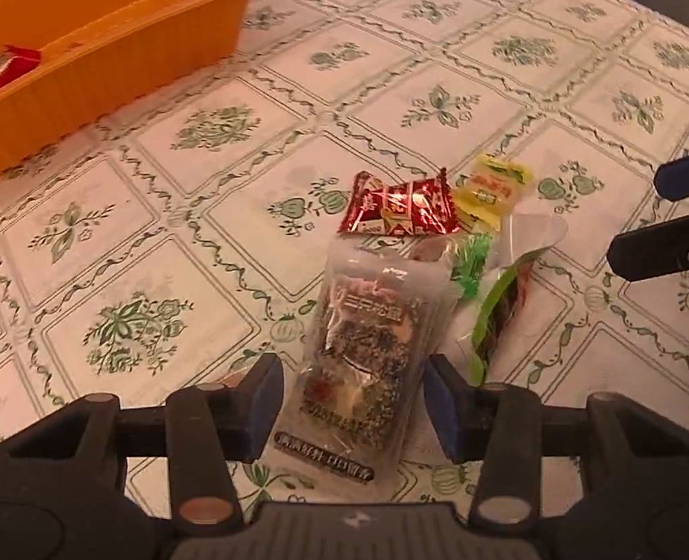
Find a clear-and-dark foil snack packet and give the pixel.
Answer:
(361, 342)

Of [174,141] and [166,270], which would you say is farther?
[174,141]

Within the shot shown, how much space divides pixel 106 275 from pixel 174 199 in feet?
0.180

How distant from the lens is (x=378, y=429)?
0.161 meters

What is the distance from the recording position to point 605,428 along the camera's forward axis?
7.8 cm

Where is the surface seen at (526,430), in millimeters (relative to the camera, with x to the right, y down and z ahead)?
(32, 27, 84)

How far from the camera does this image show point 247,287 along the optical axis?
0.730 ft

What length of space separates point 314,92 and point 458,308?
18.3 centimetres

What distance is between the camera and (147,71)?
28.9 centimetres

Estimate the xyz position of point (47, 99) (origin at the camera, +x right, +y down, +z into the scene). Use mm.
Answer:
(-178, -104, 252)

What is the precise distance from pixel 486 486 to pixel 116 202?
249mm

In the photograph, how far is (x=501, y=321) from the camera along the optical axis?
18.5 centimetres

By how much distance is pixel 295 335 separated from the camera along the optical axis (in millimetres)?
208

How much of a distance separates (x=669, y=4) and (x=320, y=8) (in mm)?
1114

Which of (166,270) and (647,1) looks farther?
(647,1)

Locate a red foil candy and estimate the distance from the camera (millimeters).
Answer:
(404, 205), 226 millimeters

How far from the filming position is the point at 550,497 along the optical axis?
15.9cm

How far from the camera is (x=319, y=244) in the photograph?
0.764ft

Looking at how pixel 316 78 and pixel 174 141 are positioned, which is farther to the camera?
pixel 316 78
